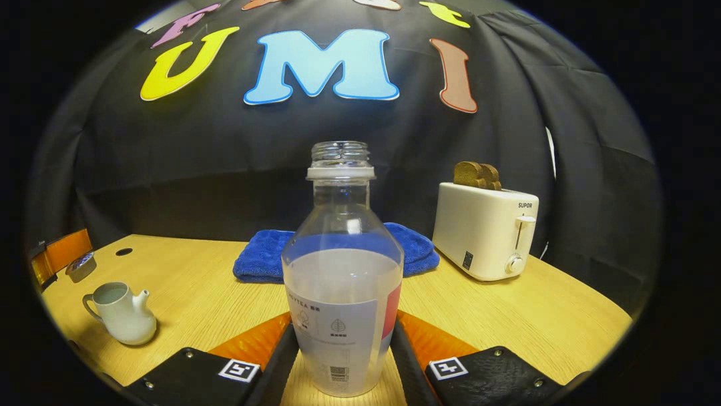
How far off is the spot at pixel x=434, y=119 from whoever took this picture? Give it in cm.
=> Approximately 47.6 cm
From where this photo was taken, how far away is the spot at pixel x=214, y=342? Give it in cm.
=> Approximately 13.1 cm
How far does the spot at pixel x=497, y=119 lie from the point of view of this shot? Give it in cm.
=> Approximately 52.0 cm
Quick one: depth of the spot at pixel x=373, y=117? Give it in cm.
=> Approximately 44.5 cm
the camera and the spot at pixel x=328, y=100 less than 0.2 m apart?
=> No
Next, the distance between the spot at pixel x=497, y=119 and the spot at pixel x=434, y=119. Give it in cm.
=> Approximately 26.2 cm
